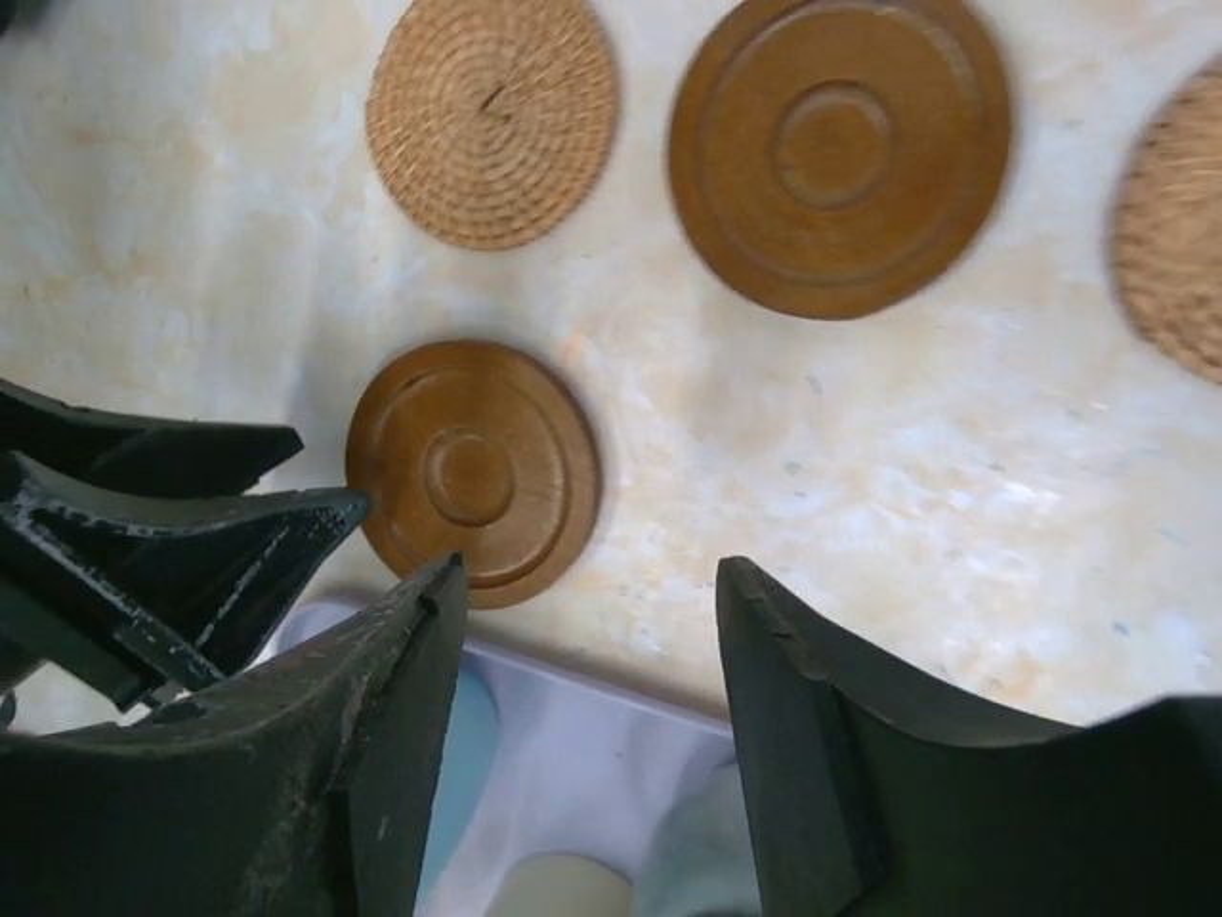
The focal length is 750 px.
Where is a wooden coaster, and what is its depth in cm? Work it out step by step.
Position in the image: (842, 128)
Edges: (671, 159), (1007, 159)
Size in pixels = 1007 - 671 = 336 px
Physical size ≈ 10.5 cm
Distance = focal length * physical size / size in pixels = 750 * 10.5 / 336 = 23.4 cm
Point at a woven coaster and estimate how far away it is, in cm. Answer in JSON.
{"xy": [493, 96], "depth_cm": 27.0}
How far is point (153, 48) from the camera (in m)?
0.311
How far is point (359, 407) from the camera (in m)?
0.309
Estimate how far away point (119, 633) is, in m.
0.208
